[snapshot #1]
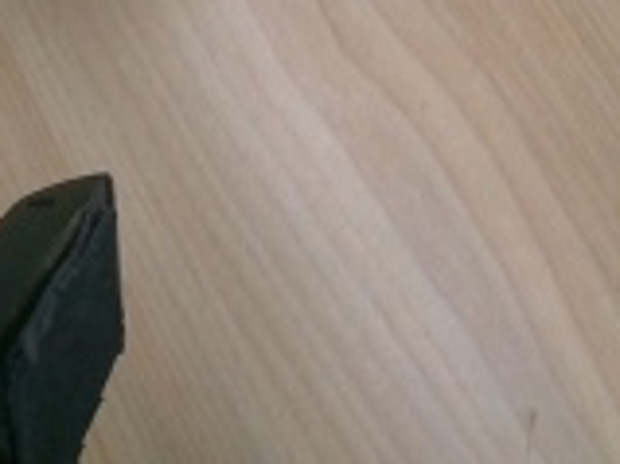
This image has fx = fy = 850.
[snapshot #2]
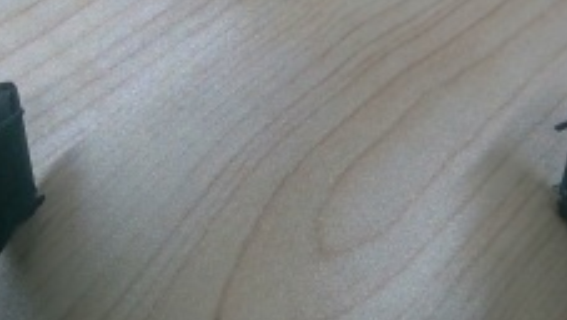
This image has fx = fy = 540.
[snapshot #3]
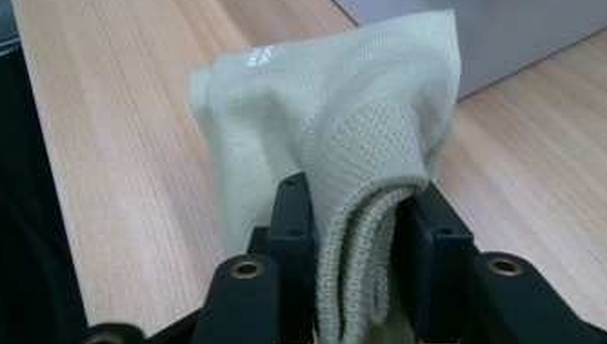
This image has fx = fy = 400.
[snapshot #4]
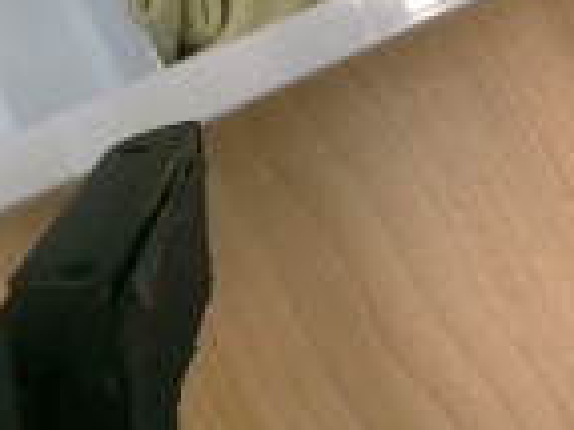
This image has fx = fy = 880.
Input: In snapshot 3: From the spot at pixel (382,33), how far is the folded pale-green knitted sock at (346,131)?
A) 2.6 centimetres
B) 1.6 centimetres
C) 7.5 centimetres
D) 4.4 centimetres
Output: D
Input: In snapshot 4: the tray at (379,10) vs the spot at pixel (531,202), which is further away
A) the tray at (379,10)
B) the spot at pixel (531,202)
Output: B
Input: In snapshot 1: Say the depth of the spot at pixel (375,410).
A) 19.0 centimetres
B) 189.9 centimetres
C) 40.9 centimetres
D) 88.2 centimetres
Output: A
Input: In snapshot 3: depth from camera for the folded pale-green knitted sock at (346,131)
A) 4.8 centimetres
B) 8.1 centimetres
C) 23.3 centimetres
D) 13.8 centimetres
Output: B
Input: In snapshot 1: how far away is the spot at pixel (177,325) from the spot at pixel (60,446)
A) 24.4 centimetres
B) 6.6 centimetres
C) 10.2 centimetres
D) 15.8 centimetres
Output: C
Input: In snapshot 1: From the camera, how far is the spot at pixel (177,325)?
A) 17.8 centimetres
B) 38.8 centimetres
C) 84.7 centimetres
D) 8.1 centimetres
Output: A
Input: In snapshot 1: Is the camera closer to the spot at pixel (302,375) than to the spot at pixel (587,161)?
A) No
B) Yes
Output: B
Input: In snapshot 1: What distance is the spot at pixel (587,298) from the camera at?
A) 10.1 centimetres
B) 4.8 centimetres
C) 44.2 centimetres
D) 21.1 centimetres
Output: D
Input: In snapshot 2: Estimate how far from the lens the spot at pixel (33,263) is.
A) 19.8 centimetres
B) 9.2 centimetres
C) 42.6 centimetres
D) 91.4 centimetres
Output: B
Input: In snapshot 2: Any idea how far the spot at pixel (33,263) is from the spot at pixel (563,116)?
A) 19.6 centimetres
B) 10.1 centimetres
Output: B
